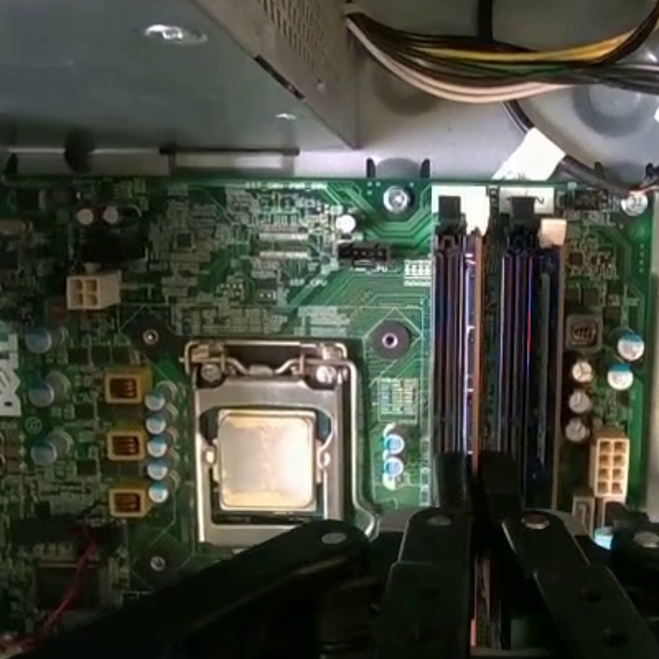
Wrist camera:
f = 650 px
camera-to-CPU socket at [277, 417] distance: 201 millimetres
the square silver processor grasp width: 30 millimetres
the motherboard depth from viewpoint: 204 millimetres
